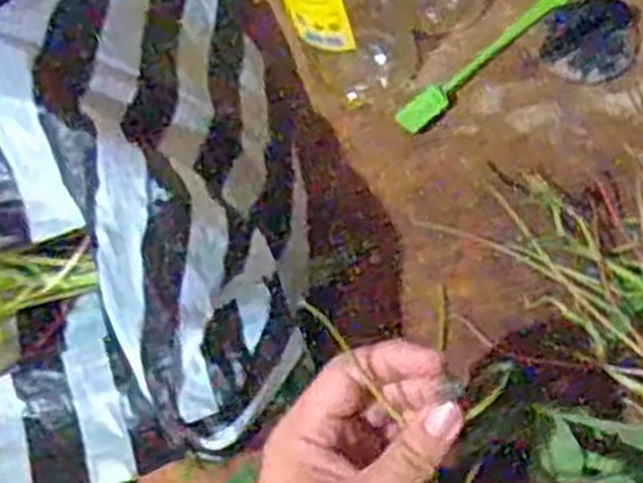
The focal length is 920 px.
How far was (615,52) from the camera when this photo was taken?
0.636 metres

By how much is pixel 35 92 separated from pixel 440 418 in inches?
9.98

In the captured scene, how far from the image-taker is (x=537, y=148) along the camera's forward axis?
0.625 meters

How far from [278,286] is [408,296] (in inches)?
4.48

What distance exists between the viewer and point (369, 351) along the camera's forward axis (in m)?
0.413

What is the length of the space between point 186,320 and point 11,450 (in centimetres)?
13.7

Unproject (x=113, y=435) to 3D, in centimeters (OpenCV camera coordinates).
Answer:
(-10.6, 10.5, 51.7)

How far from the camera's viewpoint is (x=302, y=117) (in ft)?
2.213

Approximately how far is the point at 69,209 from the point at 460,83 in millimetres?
297

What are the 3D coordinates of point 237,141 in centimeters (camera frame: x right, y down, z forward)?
(-4.4, -5.6, 56.7)

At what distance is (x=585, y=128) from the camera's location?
62.0 centimetres

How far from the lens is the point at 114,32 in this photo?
57.9 cm

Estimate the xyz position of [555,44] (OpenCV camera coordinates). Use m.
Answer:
(0.170, -0.140, 0.654)

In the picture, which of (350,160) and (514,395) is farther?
(350,160)

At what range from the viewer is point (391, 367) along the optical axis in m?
0.412

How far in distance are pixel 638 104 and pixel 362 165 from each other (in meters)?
0.195

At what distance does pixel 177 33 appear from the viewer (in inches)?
24.18

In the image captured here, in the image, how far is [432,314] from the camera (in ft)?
1.908

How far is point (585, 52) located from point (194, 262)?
339 millimetres
